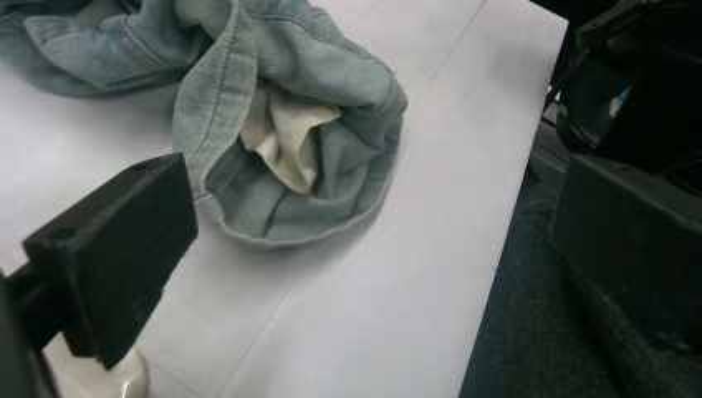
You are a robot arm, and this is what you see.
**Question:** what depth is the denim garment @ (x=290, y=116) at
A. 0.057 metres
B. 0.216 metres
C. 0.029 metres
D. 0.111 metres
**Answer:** B.

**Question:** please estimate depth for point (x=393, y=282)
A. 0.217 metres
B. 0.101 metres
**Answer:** A.

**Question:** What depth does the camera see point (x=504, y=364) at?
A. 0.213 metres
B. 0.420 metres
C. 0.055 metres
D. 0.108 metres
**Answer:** A.

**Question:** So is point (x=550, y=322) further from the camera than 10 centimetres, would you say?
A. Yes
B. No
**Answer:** A.

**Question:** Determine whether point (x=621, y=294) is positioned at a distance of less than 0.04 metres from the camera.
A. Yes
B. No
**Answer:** B.

